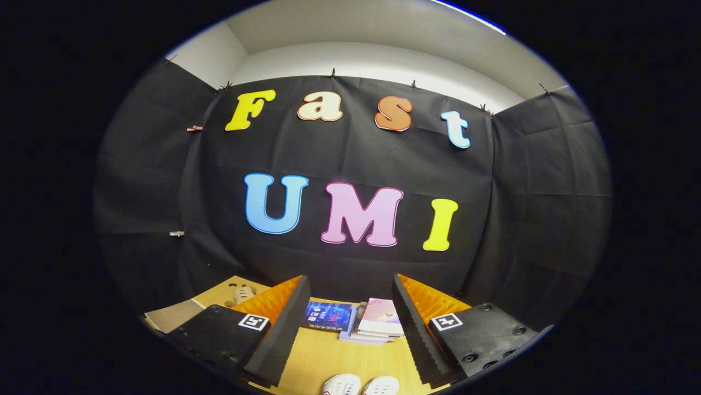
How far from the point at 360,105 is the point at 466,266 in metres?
1.179

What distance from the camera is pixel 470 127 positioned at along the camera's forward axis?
2.736ft

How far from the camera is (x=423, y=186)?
32.20 inches

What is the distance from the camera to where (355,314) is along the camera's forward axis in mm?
561

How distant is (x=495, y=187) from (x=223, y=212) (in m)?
1.586

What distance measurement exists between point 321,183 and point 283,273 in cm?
55.8

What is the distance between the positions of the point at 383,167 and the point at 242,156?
755mm

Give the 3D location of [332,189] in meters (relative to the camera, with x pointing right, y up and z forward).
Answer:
(-0.103, 0.078, 0.804)

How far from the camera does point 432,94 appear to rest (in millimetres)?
831

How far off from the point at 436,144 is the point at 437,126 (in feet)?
0.436

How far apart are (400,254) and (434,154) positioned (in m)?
0.595

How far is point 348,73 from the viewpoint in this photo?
87.5cm

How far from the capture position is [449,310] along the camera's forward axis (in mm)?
79

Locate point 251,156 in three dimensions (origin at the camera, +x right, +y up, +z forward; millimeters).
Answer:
(-551, 292, 810)

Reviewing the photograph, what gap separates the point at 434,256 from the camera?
0.820m

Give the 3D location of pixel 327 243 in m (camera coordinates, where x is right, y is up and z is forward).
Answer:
(-0.127, -0.204, 0.805)

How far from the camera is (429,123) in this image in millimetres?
822

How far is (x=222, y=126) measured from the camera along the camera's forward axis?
0.816m
